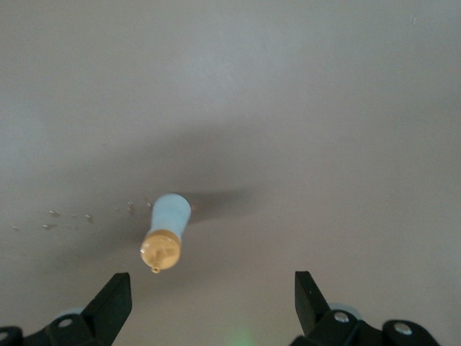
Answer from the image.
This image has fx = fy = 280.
Input: how wide would u say the bottle is
Output: Approximately 1.8 inches.
